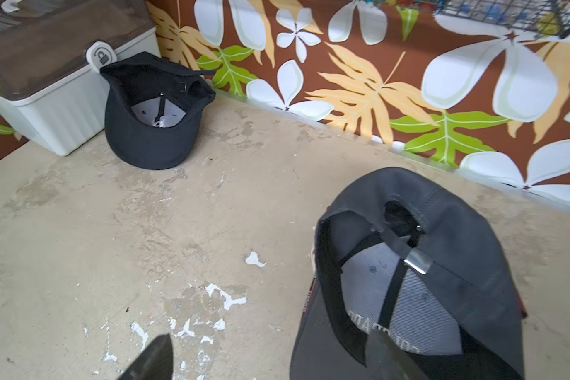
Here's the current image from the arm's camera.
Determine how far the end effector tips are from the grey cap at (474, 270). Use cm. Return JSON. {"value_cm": 25.0}
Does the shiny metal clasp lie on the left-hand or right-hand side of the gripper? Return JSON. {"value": "right"}
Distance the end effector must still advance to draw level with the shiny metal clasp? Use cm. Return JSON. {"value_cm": 16.3}
